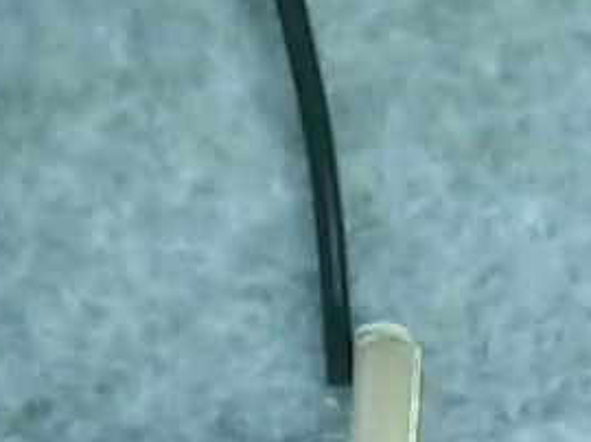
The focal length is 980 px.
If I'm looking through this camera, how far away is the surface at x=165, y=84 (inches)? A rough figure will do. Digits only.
6
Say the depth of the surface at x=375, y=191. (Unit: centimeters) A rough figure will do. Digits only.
15
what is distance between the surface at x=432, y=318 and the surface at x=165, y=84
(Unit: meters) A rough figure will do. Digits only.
0.05
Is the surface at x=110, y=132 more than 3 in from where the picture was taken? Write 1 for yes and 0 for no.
1
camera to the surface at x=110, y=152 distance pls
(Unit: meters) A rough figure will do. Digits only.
0.15
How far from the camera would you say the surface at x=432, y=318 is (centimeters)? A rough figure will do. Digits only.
15
